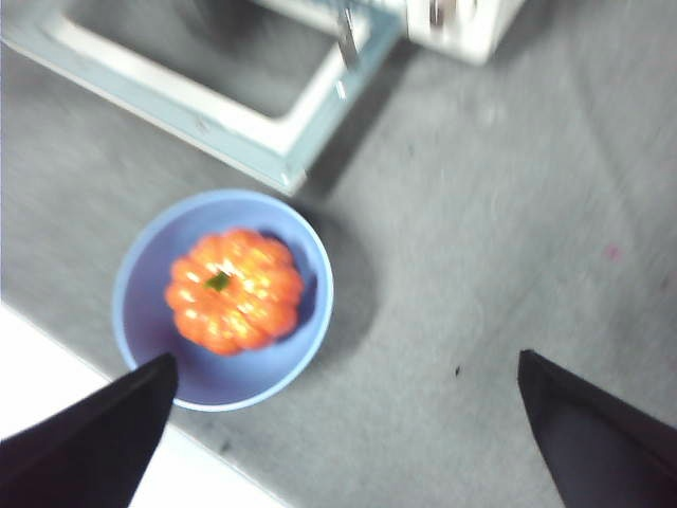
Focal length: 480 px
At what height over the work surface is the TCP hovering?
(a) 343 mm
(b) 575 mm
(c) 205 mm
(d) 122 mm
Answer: (c) 205 mm
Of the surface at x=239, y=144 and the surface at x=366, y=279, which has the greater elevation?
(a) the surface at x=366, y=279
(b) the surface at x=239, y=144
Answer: (b) the surface at x=239, y=144
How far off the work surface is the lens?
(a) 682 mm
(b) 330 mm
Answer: (b) 330 mm
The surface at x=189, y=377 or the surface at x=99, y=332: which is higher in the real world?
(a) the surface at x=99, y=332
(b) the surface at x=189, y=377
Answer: (b) the surface at x=189, y=377
